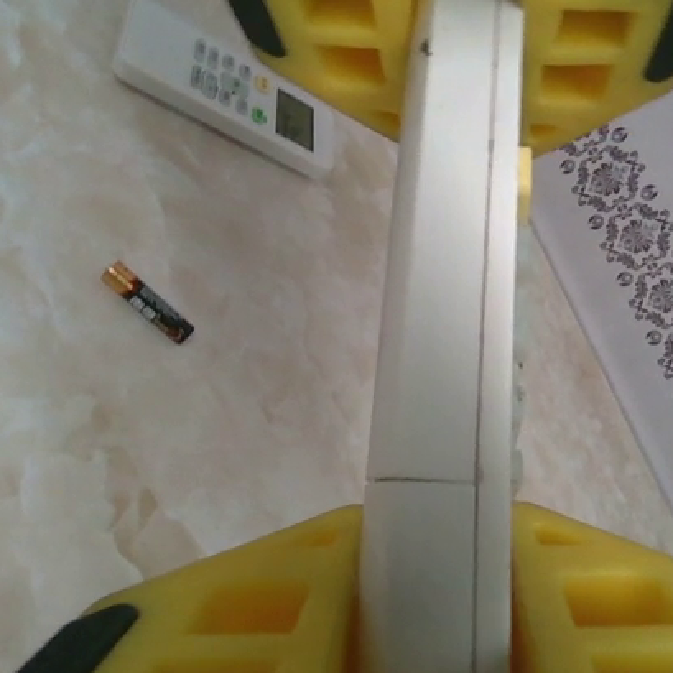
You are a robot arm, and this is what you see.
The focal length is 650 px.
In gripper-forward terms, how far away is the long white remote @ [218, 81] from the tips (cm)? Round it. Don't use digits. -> thirty centimetres
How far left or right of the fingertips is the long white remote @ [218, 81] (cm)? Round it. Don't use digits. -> twelve centimetres to the left
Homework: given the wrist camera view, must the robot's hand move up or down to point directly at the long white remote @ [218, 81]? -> up
